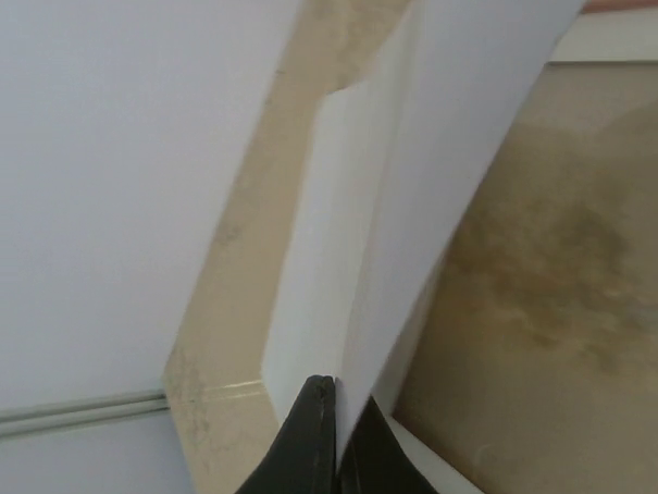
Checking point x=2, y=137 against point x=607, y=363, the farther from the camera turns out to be point x=2, y=137.
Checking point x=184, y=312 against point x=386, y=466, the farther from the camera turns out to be point x=184, y=312.
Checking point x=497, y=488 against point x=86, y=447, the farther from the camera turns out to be point x=86, y=447.
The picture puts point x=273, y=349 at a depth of 0.449 metres.
